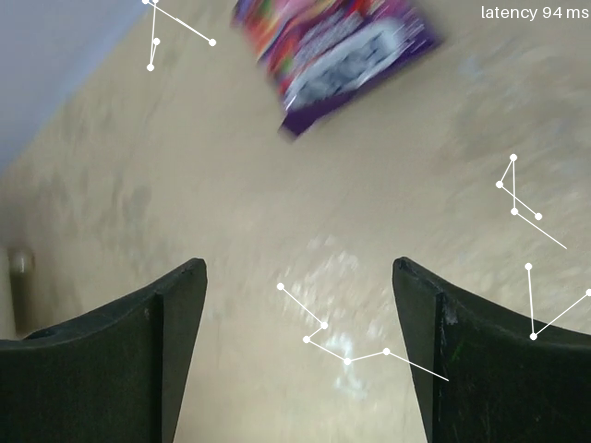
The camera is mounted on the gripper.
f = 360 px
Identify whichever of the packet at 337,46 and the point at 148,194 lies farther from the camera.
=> The point at 148,194.
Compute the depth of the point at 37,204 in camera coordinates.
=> 556 millimeters.
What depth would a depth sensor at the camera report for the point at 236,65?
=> 362 millimeters.
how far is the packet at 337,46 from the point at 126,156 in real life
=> 303 millimeters.
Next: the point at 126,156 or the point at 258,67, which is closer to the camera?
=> The point at 258,67.
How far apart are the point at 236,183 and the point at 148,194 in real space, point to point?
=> 135 millimeters.
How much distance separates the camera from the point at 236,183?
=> 373 millimeters.
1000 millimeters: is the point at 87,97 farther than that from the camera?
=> No.
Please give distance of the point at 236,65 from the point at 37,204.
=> 416 millimeters.
